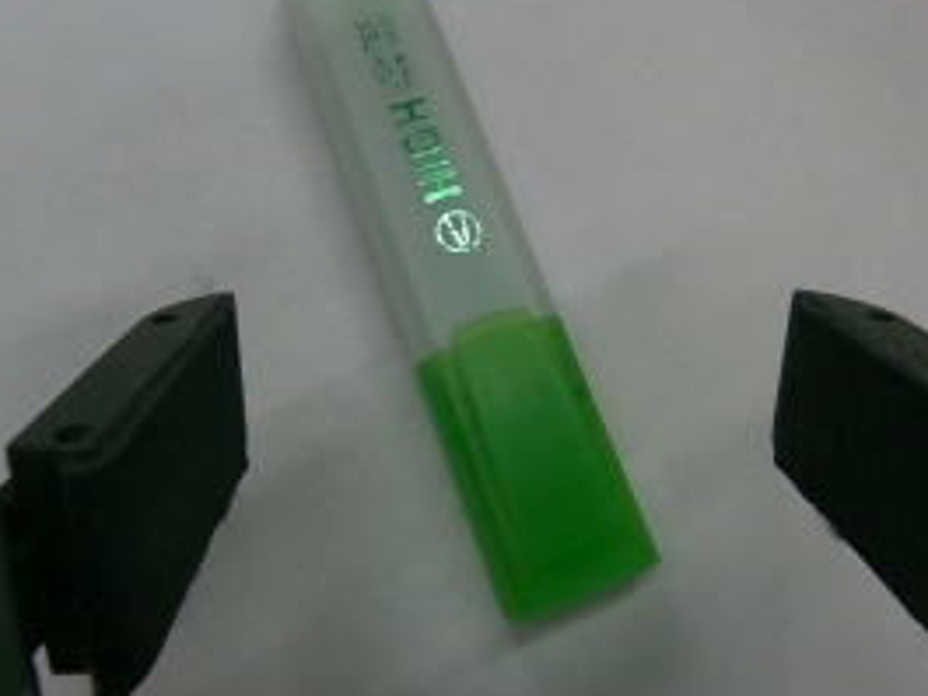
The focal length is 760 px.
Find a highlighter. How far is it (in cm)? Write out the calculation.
Location: (464, 267)
Edges: (387, 295), (528, 242)
Size in pixels = sqrt((528 - 387)^2 + (295 - 242)^2) = 151 px
Actual size ≈ 2.4 cm
Distance from the camera = focal length * actual size / size in pixels = 760 * 2.4 / 151 = 12.1 cm
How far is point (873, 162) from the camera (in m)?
0.147
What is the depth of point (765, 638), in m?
0.115
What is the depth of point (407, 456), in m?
0.120
